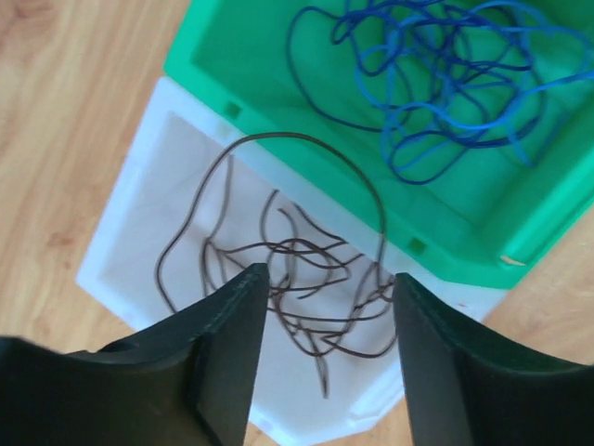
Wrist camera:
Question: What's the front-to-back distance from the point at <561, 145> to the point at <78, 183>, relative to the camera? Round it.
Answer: around 13 cm

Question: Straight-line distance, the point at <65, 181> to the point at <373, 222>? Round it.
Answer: around 25 cm

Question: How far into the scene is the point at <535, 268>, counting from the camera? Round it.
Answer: around 21 cm

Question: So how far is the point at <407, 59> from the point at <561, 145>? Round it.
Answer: around 8 cm

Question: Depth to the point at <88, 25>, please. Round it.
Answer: around 27 cm

